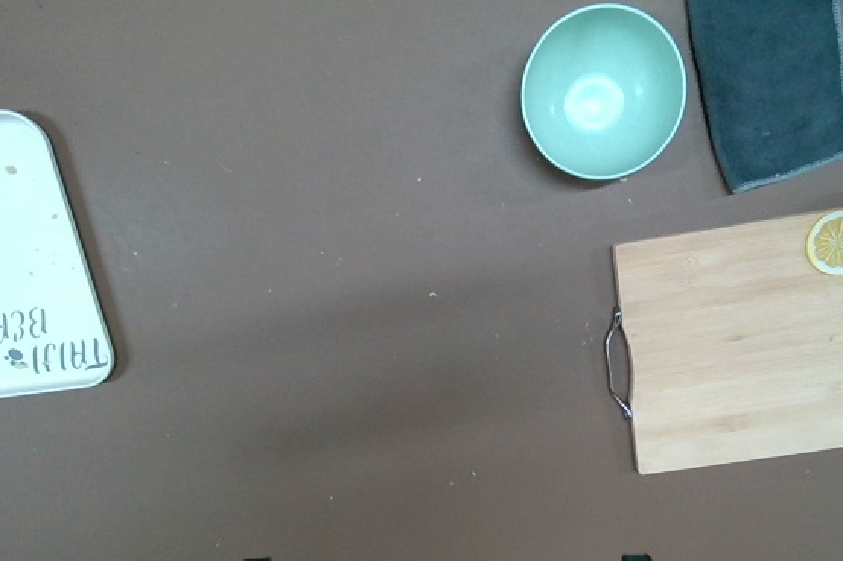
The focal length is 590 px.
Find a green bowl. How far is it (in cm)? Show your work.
Location: (604, 72)
Opposite edges: (522, 91), (685, 91)
Apparent size = 685 - 522 = 163 px
Actual size ≈ 13.1 cm
Depth = focal length * actual size / apparent size = 590 * 13.1 / 163 = 47.4 cm
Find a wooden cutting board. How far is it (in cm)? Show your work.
Location: (753, 345)
Opposite edges: (785, 218), (816, 448)
Apparent size = sqrt((816 - 785)^2 + (448 - 218)^2) = 232 px
Actual size ≈ 23.3 cm
Depth = focal length * actual size / apparent size = 590 * 23.3 / 232 = 59.3 cm
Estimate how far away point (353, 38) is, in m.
0.51
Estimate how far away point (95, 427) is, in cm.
61.4
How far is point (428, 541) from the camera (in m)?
0.64
